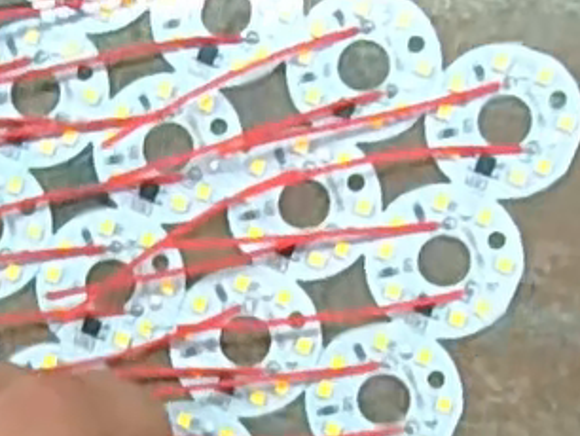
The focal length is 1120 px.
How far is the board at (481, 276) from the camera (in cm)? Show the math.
Edges: (364, 261), (524, 261)
Physical size ≈ 3.2 cm
Size in pixels = 524 − 364 = 160 px
Distance from the camera = focal length × physical size ÷ size in pixels = 1120 × 3.2 ÷ 160 = 22.4 cm
